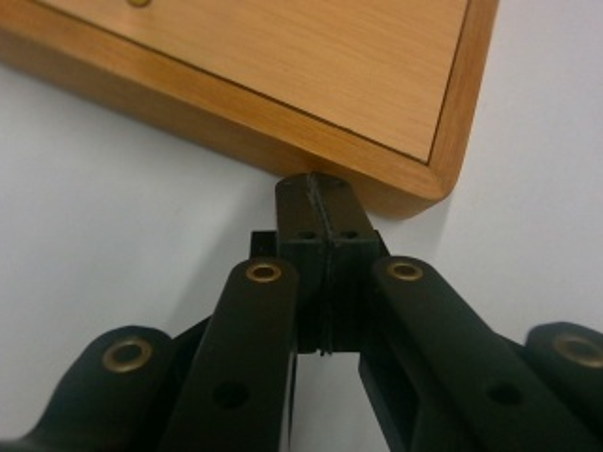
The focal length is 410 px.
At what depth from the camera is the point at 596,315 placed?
0.153 m

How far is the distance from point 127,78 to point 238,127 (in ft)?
0.114

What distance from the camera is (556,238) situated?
157mm

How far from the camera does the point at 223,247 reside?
135mm

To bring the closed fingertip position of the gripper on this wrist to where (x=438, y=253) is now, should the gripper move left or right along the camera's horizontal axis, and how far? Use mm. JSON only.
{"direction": "right", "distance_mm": 48}

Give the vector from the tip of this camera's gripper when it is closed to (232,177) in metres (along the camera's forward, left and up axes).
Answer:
(0.033, 0.024, 0.012)

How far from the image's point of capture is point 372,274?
0.255ft

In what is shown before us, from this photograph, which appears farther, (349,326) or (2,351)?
(2,351)

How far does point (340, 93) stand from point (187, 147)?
2.15 inches

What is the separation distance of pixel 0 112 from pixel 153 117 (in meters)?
0.051

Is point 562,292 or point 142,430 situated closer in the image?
point 142,430

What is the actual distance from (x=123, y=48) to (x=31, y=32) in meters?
0.025

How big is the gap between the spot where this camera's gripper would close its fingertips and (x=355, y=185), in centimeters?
2.9

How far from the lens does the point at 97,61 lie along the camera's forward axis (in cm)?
11.4

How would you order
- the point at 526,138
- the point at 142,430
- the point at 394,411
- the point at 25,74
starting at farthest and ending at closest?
1. the point at 526,138
2. the point at 25,74
3. the point at 394,411
4. the point at 142,430

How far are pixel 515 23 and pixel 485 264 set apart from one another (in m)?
0.110

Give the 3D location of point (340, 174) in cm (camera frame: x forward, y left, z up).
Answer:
(12.4, -1.1, 1.6)

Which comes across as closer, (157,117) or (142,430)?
(142,430)

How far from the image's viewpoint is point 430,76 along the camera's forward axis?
140mm

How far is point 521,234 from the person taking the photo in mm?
154

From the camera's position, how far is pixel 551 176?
0.164m

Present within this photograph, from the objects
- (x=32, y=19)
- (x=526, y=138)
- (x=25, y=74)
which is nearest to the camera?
(x=32, y=19)

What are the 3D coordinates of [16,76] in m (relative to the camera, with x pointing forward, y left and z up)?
(0.133, 0.096, 0.051)

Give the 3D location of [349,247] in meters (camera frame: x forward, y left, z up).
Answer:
(0.083, -0.010, -0.004)

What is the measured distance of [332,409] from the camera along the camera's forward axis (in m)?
0.124

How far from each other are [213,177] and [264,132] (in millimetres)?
29

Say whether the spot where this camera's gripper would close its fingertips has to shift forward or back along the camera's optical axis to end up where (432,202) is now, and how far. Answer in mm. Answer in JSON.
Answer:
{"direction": "forward", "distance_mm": 20}
